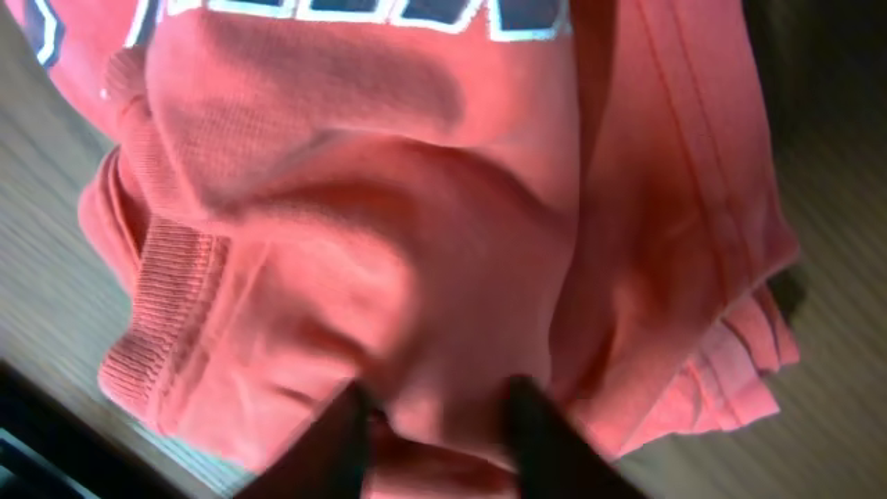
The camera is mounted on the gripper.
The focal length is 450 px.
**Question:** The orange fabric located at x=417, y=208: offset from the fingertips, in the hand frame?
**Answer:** left by 0.4 cm, then up by 4.4 cm, then forward by 0.3 cm

